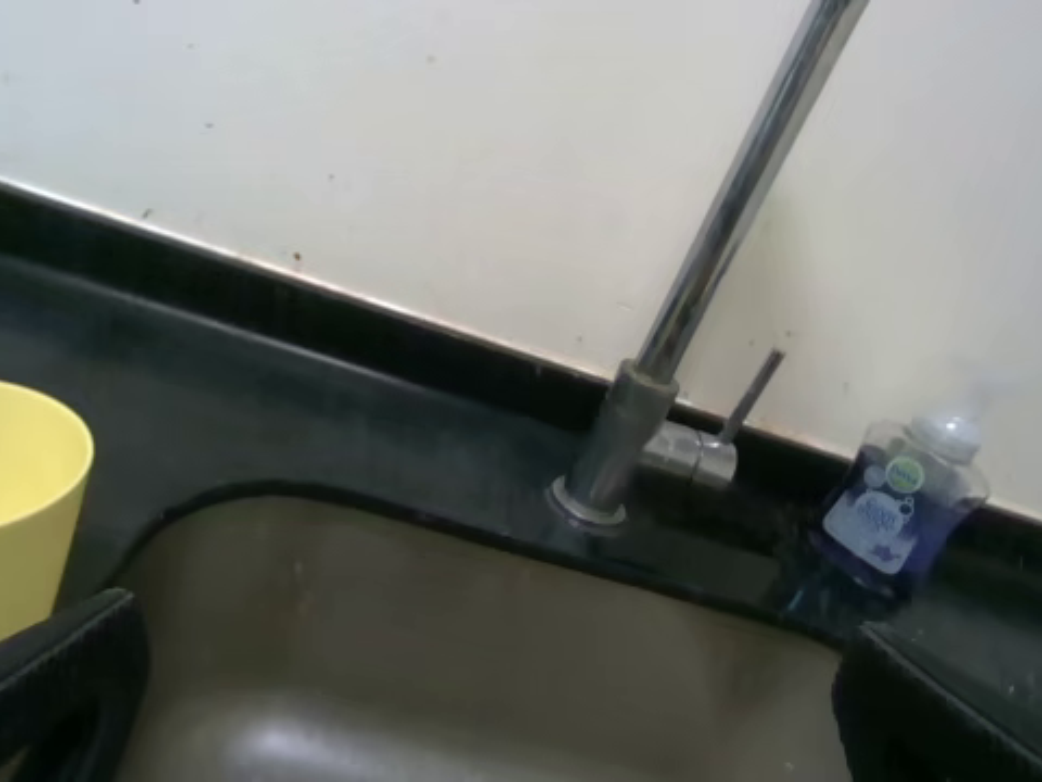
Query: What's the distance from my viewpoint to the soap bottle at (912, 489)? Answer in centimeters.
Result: Somewhere near 43.7 cm.
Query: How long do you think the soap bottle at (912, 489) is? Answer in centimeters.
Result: Roughly 13.6 cm at its longest.
